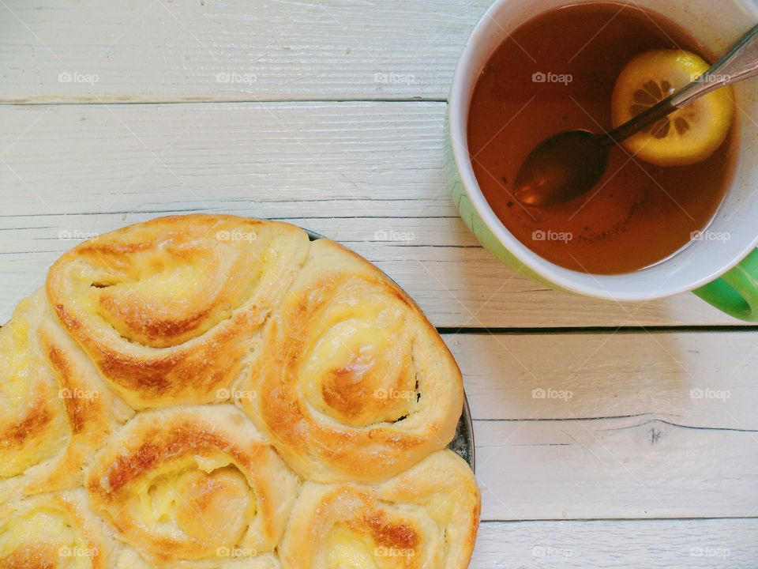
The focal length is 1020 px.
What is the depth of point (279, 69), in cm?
48.3
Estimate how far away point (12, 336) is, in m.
0.424
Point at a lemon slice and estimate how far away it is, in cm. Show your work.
Position in the image: (681, 124)
Endpoints: (630, 61), (711, 154)
Size in pixels = √((711 - 630)² + (154 - 61)²) = 123 px
Real size ≈ 5.0 cm
Distance = focal length · real size / size in pixels = 1020 · 5.0 / 123 = 41.5 cm
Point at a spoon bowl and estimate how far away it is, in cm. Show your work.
Position in the image: (561, 168)
Endpoints: (515, 197), (602, 144)
Size in pixels = √((602 - 515)² + (197 - 144)²) = 102 px
Real size ≈ 4.2 cm
Distance = focal length · real size / size in pixels = 1020 · 4.2 / 102 = 42.0 cm
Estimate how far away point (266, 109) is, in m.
0.483
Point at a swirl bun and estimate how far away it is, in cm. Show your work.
Position in the image: (174, 300)
Endpoints: (73, 333), (305, 255)
Size in pixels = √((305 - 73)² + (333 - 255)²) = 245 px
Real size ≈ 10.0 cm
Distance = focal length · real size / size in pixels = 1020 · 10.0 / 245 = 41.6 cm
